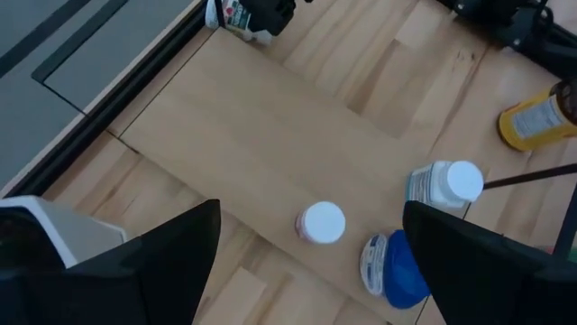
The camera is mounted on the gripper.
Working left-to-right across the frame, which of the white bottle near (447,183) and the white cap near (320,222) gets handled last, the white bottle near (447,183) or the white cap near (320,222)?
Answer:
The white bottle
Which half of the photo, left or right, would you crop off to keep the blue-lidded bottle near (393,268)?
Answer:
Left
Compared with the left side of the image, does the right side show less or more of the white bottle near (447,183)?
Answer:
More
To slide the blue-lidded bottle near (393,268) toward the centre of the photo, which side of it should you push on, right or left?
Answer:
Right
